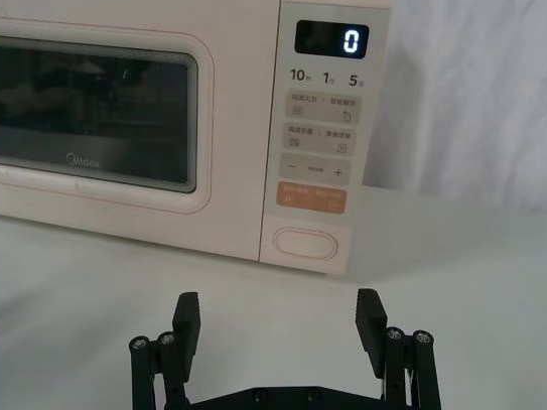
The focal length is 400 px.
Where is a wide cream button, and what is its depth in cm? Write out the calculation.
Position in the image: (306, 244)
Edges: (273, 238), (336, 248)
Apparent size = sqrt((336 - 273)^2 + (248 - 238)^2) = 64 px
Real size: about 5.8 cm
Depth = focal length * real size / apparent size = 400 * 5.8 / 64 = 36.2 cm
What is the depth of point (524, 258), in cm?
44.3
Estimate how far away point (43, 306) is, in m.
0.318
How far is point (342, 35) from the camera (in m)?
0.288
